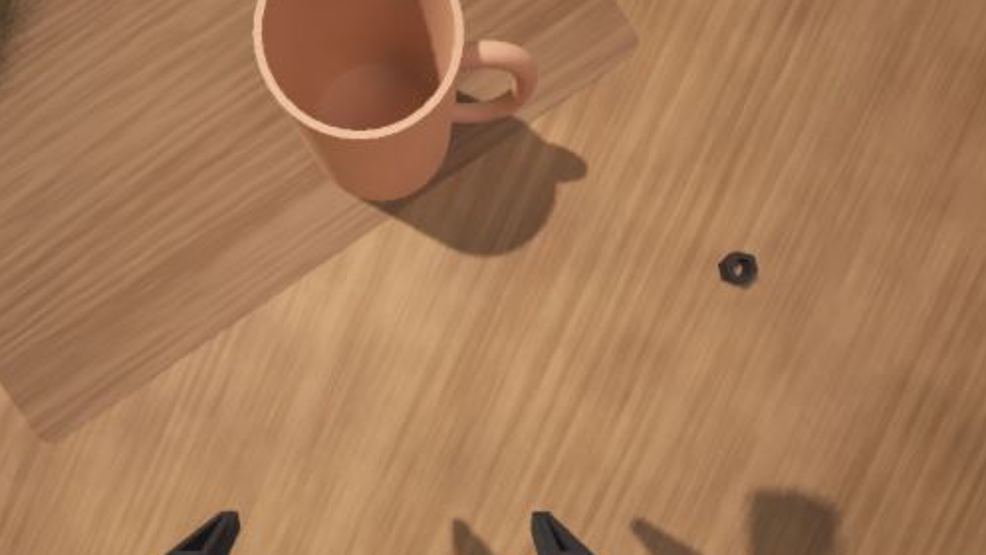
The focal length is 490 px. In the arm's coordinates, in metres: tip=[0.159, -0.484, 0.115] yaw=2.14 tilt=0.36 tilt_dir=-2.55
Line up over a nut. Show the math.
Nut: at (746, 268)
Going straight down, the gripper lands at: (402, 430)
Error right in the picture ≈ 0.192 m
Error up in the picture ≈ 0.094 m
Picture right, in the arm's axes = (cos(yaw), sin(yaw)) = (cos(2.14), sin(2.14)) = (-0.539, 0.842)
Picture up, in the arm's axes = (-sin(yaw), cos(yaw)) = (-0.842, -0.539)
Move = error right × picture right + error up × picture up = 0.192 × (-0.539, 0.842) + 0.094 × (-0.842, -0.539) = (-0.183, 0.111) m
New position = tip + move = (0.159, -0.484) + (-0.183, 0.111) = (-0.024, -0.373) m
Length of the move = √((-0.183)² + 0.111²) = 0.214 m
Lined up already (within 0.02 m)? 0.214 ≥ 0.02, so no
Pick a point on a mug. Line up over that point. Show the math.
Mug: at (377, 74)
Going straight down, the gripper lands at: (402, 430)
Error right in the picture ≈ -0.015 m
Error up in the picture ≈ 0.199 m
Picture right, in the arm's axes = (cos(yaw), sin(yaw)) = (cos(2.14), sin(2.14)) = (-0.539, 0.842)
Picture up, in the arm's axes = (-sin(yaw), cos(yaw)) = (-0.842, -0.539)
Move = error right × picture right + error up × picture up = -0.015 × (-0.539, 0.842) + 0.199 × (-0.842, -0.539) = (-0.159, -0.120) m
New position = tip + move = (0.159, -0.484) + (-0.159, -0.120) = (0.000, -0.604) m
Length of the move = √((-0.159)² + (-0.120)²) = 0.199 m
Lined up already (within 0.02 m)? 0.199 ≥ 0.02, so no
